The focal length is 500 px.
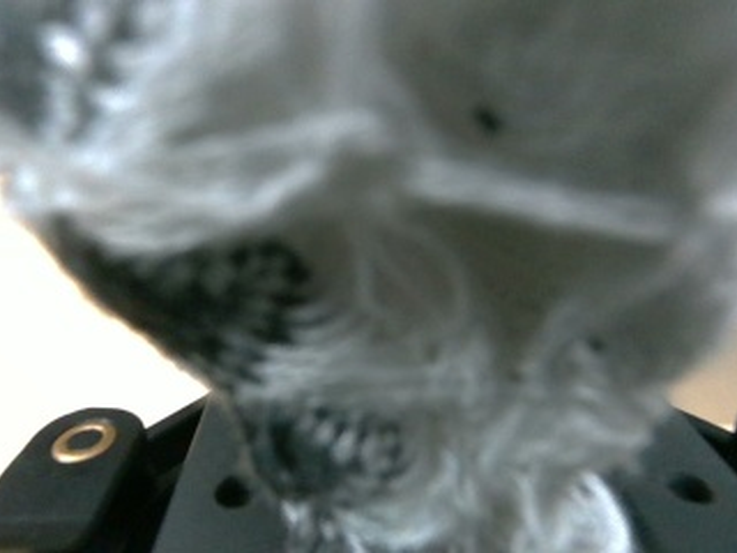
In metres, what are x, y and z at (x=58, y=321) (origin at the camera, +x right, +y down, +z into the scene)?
(-0.173, 0.025, 0.274)

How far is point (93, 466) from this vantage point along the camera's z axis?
0.201ft

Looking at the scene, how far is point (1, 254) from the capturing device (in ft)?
1.042

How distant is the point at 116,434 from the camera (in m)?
0.066

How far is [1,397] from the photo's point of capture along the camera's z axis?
24.5 cm

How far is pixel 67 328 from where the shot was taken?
27.0cm

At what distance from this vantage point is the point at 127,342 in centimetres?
25.9

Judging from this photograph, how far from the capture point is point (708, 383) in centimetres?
20.8

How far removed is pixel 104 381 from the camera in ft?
0.804

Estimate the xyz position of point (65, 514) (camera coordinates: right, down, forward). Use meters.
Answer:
(-0.034, 0.027, 0.055)

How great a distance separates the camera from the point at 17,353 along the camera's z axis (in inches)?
10.32
